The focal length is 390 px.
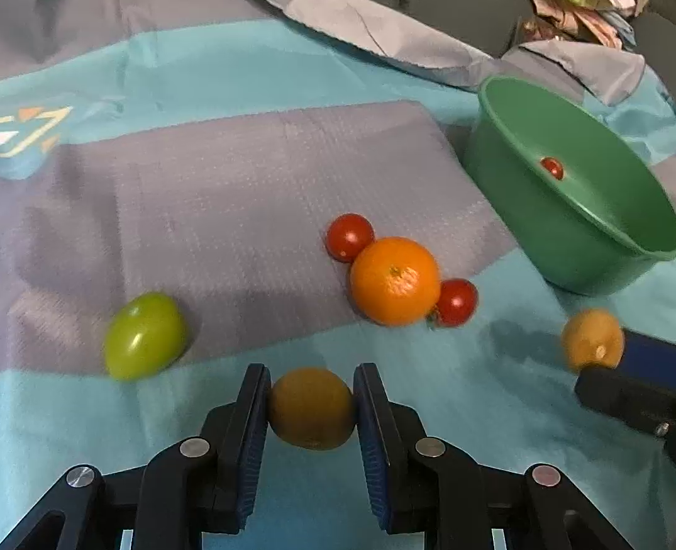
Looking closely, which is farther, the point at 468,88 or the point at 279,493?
the point at 468,88

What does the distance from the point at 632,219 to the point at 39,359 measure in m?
0.446

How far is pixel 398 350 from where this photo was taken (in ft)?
0.650

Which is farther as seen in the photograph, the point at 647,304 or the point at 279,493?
the point at 647,304

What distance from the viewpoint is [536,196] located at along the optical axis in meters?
0.208

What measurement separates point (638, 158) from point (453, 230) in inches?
9.17

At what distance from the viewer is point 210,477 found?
71mm

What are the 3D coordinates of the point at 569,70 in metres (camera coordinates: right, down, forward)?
(0.390, -0.337, 0.495)

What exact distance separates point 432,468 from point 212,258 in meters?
0.171

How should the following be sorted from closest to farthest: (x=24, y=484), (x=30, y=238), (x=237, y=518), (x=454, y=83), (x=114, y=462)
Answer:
(x=237, y=518) < (x=24, y=484) < (x=114, y=462) < (x=30, y=238) < (x=454, y=83)

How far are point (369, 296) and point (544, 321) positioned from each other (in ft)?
0.345

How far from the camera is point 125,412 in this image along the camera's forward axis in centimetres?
14.6

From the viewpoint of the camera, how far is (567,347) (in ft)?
0.412

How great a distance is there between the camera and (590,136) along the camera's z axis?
1.006 feet

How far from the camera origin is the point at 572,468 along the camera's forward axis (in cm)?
14.0

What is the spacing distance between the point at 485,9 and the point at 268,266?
1.915 feet

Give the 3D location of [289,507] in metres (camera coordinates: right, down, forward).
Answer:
(-0.019, 0.095, 0.138)

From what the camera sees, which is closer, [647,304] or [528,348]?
[528,348]

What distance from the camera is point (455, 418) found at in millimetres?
176

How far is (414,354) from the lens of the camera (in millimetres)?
198

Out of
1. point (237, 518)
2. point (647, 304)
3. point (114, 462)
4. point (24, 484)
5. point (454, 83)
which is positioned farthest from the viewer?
point (454, 83)

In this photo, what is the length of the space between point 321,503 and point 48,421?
0.120 m

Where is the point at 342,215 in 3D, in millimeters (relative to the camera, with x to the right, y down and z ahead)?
(3, -37, 242)
